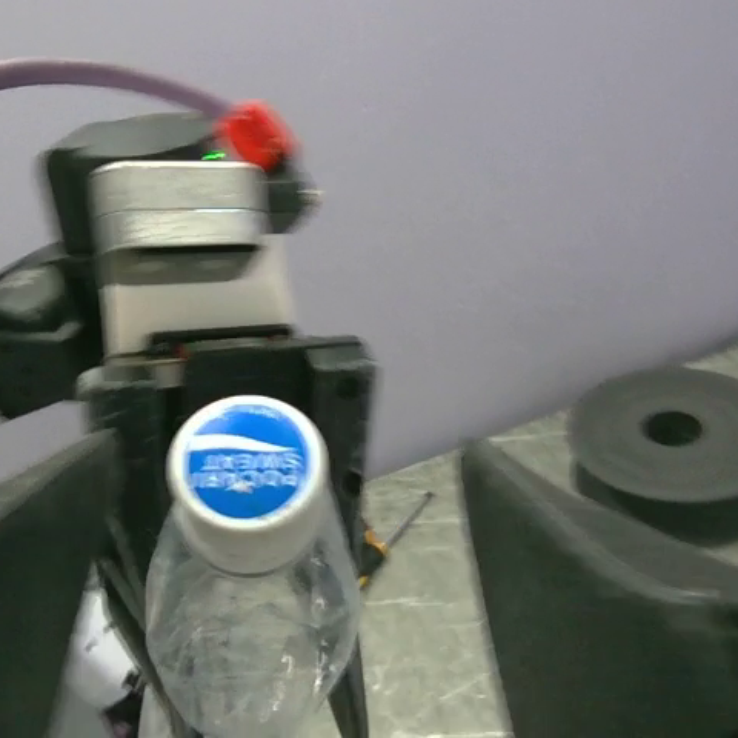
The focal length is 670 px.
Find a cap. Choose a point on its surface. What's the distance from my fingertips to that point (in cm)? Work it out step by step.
Where the fingertips would meet: pixel (284, 449), depth: about 14.9 cm
Cap: pixel (246, 457), depth: about 13.2 cm
Ahead = object depth - fingertip depth = 13.2 - 14.9 = -1.7 cm
Right of the fingertips: about -0.7 cm
Down from the fingertips: about -0.1 cm
Total distance = sqrt(ahead^2 + right^2 + down^2) = sqrt((-1.7)^2 + (-0.7)^2 + (-0.1)^2) = 1.8 cm
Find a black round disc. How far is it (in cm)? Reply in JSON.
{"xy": [680, 434], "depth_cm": 67.1}
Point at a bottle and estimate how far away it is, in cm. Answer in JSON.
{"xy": [251, 598], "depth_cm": 14.8}
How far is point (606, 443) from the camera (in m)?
0.668
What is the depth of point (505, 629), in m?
0.117
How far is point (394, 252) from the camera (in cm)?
71.6
